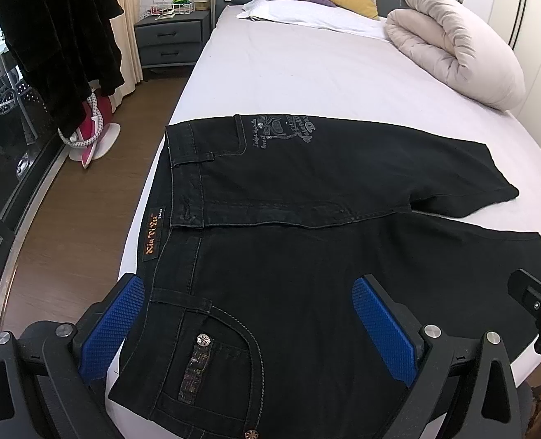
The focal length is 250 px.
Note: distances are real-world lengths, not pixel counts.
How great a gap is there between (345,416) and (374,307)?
0.150 meters

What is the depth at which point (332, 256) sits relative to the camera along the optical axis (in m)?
0.257

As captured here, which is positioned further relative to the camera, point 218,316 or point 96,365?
point 218,316

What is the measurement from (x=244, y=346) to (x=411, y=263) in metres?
0.201

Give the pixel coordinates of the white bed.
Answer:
(317,75)

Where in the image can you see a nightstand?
[169, 38]

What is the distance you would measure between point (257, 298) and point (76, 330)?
0.173m

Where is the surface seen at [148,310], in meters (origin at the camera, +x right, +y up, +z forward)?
(-0.104, -0.081, 0.196)

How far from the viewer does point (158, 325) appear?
18.9 cm

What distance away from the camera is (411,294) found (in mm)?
240

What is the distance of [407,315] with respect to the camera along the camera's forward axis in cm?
8.0

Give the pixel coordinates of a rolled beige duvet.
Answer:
[457, 42]

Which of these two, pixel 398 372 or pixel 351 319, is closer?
pixel 398 372

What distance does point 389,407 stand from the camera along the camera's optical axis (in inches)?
6.58

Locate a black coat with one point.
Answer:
[57, 29]

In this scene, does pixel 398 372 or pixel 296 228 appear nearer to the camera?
pixel 398 372

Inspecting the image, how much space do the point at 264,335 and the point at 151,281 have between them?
0.113 metres

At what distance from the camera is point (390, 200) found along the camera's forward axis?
300 mm

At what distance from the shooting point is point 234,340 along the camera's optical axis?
0.638 ft

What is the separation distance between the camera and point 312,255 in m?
0.255

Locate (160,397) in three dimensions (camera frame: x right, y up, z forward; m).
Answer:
(-0.081, -0.140, 0.151)
